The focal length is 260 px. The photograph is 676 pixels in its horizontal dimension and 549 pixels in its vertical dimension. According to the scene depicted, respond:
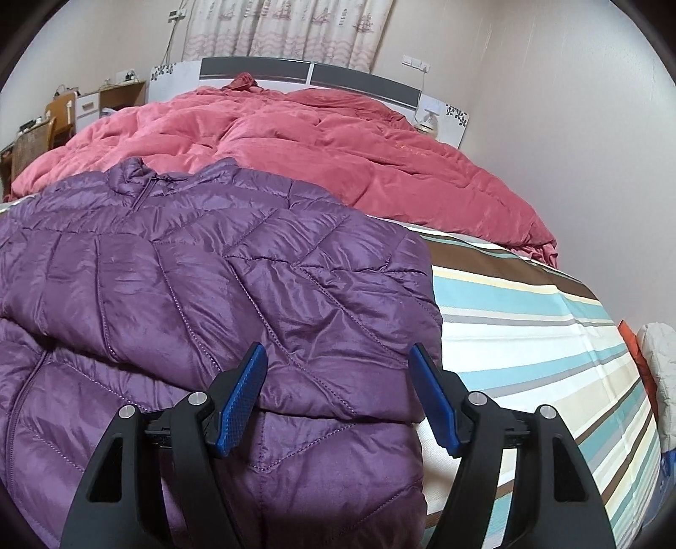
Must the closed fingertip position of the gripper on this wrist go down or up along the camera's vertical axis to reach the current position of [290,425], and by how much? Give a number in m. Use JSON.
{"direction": "down", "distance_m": 0.025}

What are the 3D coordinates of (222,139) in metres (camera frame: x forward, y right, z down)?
(0.497, -0.274, -0.334)

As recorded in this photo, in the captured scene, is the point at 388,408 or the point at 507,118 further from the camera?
the point at 507,118

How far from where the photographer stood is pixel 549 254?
51.7cm

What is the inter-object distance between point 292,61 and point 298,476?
2.256 meters

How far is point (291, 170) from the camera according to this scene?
0.394 m

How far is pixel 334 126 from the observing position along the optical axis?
0.689 m

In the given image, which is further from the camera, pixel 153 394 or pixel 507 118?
pixel 507 118

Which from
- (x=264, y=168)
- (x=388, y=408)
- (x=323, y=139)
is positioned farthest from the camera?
(x=323, y=139)

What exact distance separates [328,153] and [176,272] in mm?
454

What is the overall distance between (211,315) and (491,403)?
119 millimetres

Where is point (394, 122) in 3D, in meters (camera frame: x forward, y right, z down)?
(1.432, 0.362, -1.041)

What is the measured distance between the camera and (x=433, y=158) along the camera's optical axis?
2.387ft

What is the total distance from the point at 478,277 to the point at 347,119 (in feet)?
2.482

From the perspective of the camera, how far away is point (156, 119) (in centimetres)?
49.1

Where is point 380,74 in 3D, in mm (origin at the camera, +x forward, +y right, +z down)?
(1604, 338, -1706)

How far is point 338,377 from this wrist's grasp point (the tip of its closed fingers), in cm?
2.0

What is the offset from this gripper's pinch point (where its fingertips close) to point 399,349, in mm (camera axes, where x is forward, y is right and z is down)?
(-3, 30, -2)

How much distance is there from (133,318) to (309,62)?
2.193 m

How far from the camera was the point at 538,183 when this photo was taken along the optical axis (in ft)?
3.894

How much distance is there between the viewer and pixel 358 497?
3.15 inches

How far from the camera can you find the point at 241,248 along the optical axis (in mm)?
153

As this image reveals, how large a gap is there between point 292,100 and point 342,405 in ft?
5.673

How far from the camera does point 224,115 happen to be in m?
0.519

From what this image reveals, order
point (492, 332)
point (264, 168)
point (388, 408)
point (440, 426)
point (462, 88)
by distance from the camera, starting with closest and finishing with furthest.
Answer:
point (440, 426), point (388, 408), point (492, 332), point (264, 168), point (462, 88)

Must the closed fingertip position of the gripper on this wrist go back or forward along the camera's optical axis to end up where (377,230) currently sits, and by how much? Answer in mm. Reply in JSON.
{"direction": "forward", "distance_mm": 63}

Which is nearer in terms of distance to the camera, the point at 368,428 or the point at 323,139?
the point at 368,428
